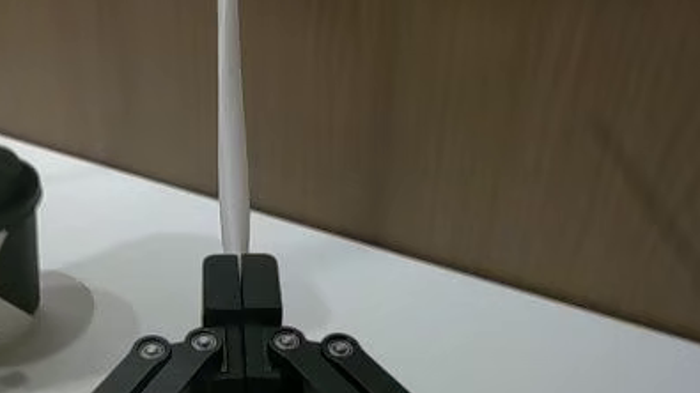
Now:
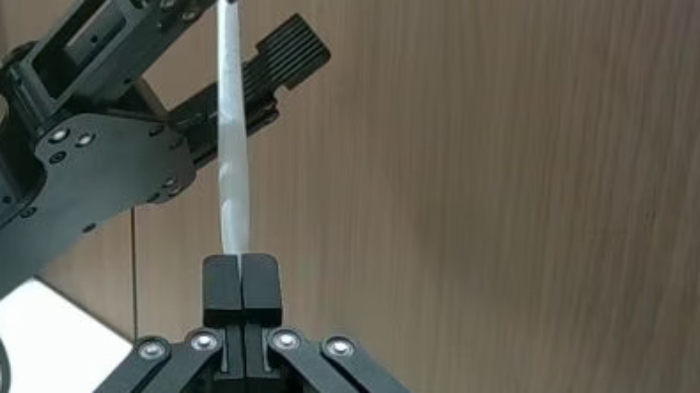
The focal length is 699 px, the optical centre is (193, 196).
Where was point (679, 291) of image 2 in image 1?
out of view
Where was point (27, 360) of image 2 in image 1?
out of view
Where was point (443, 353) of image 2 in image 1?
[199, 48]
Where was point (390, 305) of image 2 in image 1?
[154, 18]
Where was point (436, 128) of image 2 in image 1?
out of view
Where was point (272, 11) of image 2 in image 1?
out of view
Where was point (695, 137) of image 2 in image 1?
out of view
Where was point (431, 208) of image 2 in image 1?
out of view
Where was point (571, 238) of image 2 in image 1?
out of view
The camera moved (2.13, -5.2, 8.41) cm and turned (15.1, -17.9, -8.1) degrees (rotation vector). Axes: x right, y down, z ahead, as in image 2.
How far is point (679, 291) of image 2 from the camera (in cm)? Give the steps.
Same point in image 1: out of view, so can't triangulate
Depth by eye ≈ 29.4 cm
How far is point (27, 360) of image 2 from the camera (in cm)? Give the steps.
Same point in image 1: out of view, so can't triangulate
Depth by eye ≈ 64.5 cm
